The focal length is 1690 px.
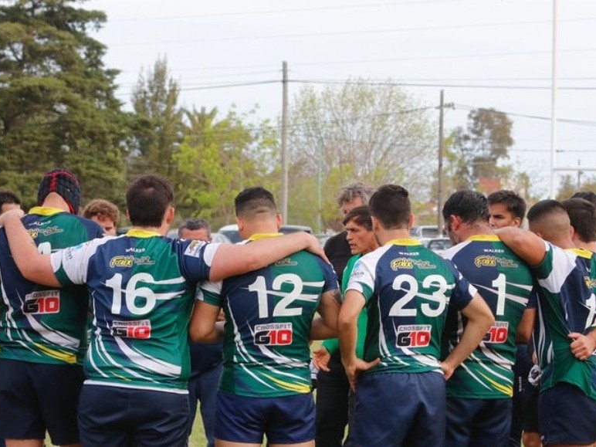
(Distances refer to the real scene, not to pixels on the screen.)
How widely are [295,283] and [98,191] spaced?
2735 inches

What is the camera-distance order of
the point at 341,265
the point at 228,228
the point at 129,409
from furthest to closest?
the point at 228,228, the point at 341,265, the point at 129,409

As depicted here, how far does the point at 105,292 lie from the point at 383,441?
1.93 meters

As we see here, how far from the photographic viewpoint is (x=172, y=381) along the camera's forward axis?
9.86 m

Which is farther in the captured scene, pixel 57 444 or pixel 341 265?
pixel 341 265

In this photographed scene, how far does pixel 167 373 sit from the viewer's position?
32.2 feet

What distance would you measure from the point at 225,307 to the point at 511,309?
2077mm

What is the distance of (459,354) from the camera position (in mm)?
10751

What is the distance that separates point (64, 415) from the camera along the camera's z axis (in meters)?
10.9

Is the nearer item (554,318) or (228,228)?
(554,318)

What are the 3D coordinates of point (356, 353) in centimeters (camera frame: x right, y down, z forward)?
(37, 82, 1073)

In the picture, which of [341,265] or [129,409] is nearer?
[129,409]

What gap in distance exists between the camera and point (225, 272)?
9.92m

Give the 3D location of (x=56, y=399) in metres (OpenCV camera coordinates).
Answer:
(-1.55, 1.13, 10.86)

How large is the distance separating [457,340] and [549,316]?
909 mm

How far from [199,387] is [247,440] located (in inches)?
155

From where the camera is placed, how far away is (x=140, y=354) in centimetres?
976

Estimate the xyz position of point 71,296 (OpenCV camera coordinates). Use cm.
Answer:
(-147, 47, 1095)

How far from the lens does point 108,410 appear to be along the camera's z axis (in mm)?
9679

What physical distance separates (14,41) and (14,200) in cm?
6329

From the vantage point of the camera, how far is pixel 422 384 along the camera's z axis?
10.3 metres

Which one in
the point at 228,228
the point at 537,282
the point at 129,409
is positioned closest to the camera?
the point at 129,409

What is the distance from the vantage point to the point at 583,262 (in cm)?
1158
